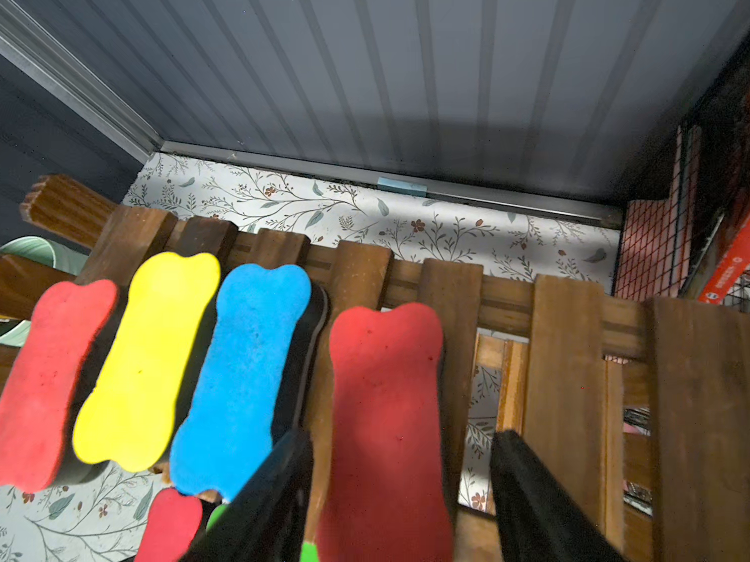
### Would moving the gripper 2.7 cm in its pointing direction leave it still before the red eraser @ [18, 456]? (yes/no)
no

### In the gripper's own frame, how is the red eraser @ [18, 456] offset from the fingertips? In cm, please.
13.3 to the left, 2.2 down, 1.1 forward

